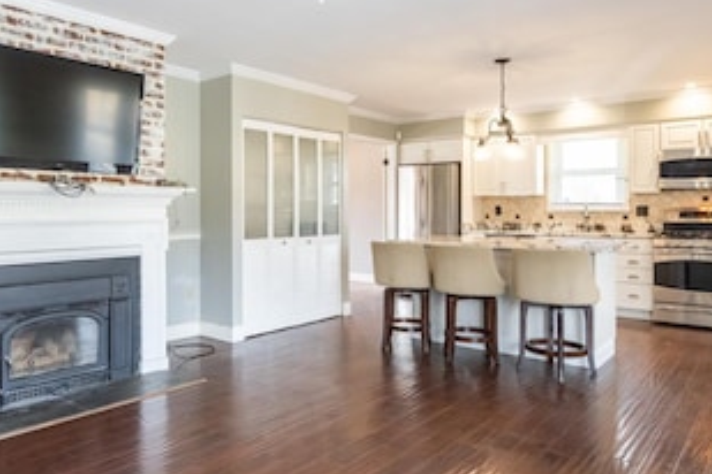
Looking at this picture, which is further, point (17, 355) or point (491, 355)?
point (491, 355)

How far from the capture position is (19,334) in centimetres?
363

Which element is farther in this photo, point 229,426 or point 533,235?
point 533,235

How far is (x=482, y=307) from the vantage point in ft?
17.5

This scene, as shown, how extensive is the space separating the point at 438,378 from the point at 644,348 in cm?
235

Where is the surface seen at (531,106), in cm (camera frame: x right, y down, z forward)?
(223, -175, 781)

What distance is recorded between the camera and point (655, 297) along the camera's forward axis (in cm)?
703

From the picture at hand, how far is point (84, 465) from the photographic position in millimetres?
2863

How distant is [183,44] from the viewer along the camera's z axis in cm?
469

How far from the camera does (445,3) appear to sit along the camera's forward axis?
3.92 meters

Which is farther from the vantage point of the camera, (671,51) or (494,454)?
(671,51)

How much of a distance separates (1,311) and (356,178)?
7349 mm

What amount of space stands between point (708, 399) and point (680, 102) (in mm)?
4093

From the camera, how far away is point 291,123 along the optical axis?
20.0 ft

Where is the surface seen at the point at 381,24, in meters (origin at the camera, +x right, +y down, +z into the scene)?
(0.16, -1.63, 4.32)

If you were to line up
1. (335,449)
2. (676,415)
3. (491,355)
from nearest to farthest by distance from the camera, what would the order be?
(335,449) < (676,415) < (491,355)

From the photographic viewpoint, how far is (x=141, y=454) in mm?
3020

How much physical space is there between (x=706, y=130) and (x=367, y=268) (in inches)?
219

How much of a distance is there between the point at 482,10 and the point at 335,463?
10.1 feet

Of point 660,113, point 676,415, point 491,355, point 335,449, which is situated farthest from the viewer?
point 660,113

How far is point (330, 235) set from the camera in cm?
675

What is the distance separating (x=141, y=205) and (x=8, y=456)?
1931mm

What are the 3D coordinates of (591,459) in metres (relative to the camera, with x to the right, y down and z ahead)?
(1.17, 1.12, 3.24)
